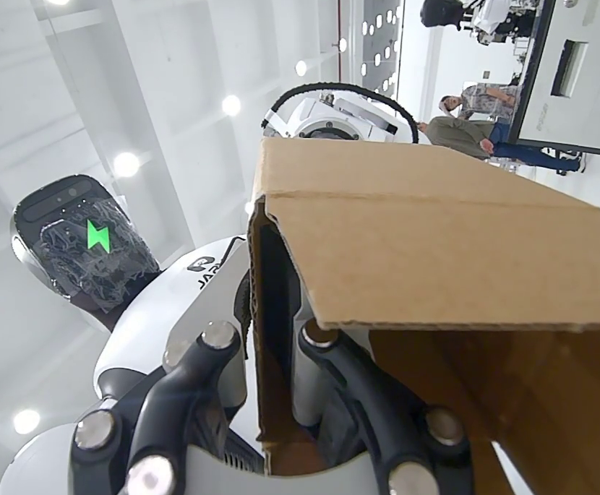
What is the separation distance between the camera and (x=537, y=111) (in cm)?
83.8

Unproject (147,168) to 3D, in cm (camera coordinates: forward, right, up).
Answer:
(441.4, -198.9, 100.3)

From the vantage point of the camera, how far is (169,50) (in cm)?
419.8

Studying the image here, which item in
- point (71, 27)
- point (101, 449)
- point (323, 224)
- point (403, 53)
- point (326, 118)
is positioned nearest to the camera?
point (101, 449)

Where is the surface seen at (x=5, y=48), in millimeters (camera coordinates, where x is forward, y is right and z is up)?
(3348, -3052, 2065)

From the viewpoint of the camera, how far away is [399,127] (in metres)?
0.31

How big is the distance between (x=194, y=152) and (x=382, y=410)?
16.149ft

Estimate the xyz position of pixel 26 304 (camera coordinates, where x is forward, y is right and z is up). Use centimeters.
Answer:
(374.7, -308.8, -64.7)

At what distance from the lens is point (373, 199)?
109mm

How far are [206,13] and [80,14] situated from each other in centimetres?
150.3

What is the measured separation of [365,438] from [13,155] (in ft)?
15.52

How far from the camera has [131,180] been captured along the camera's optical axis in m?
4.28

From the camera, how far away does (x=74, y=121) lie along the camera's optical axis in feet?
12.84

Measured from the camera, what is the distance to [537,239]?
3.77 inches

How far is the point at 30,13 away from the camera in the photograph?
345.6 centimetres

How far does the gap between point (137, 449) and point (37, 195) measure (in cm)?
56.1

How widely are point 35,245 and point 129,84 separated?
14.353 feet

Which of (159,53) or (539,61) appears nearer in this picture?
(539,61)

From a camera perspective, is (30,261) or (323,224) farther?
(30,261)

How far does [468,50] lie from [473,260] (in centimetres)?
633.2

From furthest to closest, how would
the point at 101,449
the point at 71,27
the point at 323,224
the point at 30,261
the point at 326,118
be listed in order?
the point at 71,27 > the point at 30,261 > the point at 326,118 > the point at 323,224 > the point at 101,449

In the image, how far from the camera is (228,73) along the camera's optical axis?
4820 mm

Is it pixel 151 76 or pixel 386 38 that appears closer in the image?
pixel 151 76
